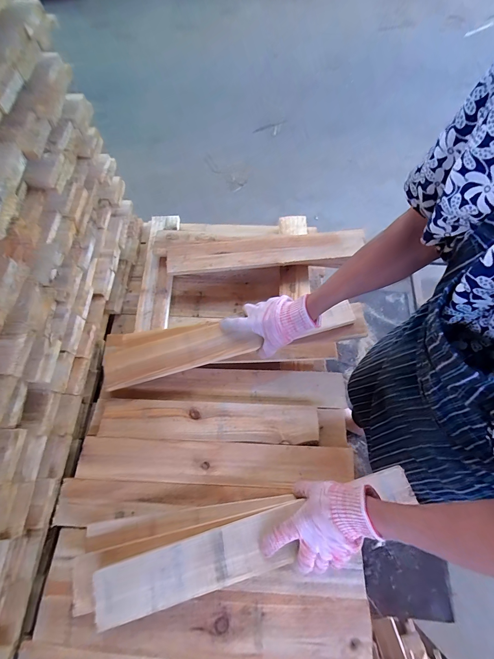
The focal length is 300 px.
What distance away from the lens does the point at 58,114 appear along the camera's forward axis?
480mm

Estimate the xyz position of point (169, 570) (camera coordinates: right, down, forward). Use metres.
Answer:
(-0.115, 0.358, 0.440)

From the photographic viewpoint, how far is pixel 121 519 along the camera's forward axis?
497 mm

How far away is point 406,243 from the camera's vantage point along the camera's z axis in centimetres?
41.8

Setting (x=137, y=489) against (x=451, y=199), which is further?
(x=137, y=489)

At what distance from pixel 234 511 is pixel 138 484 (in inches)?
7.04

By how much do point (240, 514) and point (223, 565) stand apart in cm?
7.0

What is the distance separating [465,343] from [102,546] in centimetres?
58.4

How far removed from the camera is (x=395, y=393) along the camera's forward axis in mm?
609

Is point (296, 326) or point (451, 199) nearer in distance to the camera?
point (451, 199)

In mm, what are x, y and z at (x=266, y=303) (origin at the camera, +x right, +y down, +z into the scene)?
(38, -51, 574)

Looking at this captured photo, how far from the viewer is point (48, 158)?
1.568 feet

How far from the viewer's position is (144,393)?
602 mm

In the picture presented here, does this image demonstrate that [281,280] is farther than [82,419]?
Yes

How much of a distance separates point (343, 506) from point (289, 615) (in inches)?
7.89

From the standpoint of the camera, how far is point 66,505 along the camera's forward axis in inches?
20.21

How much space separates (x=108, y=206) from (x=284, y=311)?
1.564 ft

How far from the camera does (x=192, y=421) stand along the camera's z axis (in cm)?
57.0

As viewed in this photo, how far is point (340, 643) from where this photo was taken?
1.423 feet

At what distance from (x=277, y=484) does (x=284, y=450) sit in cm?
5.9

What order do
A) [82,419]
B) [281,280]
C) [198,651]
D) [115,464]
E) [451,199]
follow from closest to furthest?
[451,199], [198,651], [115,464], [82,419], [281,280]

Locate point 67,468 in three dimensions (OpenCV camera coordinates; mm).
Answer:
(-335, 260, 553)

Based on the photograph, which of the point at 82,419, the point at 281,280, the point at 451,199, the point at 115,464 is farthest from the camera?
the point at 281,280
